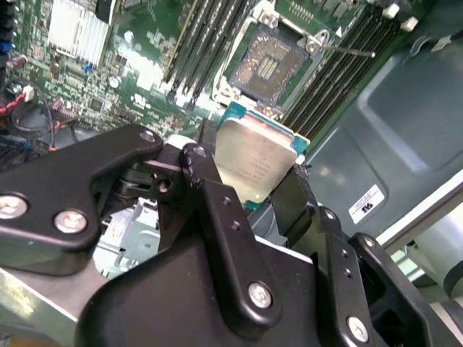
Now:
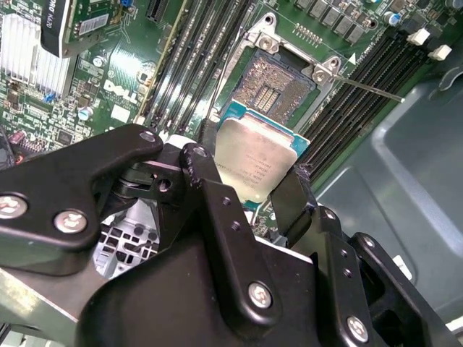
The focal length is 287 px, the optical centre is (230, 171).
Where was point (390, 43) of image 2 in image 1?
[369, 18]
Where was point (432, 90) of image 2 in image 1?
[405, 57]
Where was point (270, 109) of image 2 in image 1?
[271, 76]
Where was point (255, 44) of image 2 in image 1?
[258, 20]
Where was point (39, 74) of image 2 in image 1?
[79, 46]
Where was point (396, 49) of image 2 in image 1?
[374, 22]
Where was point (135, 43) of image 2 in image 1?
[159, 21]
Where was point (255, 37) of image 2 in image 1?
[258, 13]
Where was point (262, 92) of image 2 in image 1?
[264, 62]
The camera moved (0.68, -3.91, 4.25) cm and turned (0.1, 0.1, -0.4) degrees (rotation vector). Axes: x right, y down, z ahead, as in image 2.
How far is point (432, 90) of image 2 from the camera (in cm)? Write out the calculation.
In image 1: (405, 57)
Lens distortion: small
Without the rotation = (405, 57) rotated by (-0.1, -0.1, 0.4) degrees = (405, 59)
Parallax in y = 59 − 90 = -31 px
Pixels from centre = 59 − 171 = -112 px
Depth = (focal length × move down − pixels from centre × move ahead) ÷ parallax = (287 × (-3.91) − (-112) × 4.25) ÷ (-31) = (-1122.17 − (-476)) ÷ (-31) = -646.17 ÷ (-31) = 20.8 cm
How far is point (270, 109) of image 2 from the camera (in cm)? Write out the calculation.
In image 1: (271, 76)
Lens distortion: small
Without the rotation = (271, 76) rotated by (-0.1, -0.1, 0.4) degrees = (271, 77)
Parallax in y = 77 − 109 = -32 px
Pixels from centre = 77 − 171 = -94 px
Depth = (focal length × move down − pixels from centre × move ahead) ÷ parallax = (287 × (-3.91) − (-94) × 4.25) ÷ (-32) = (-1122.17 − (-399.5)) ÷ (-32) = -722.67 ÷ (-32) = 22.6 cm
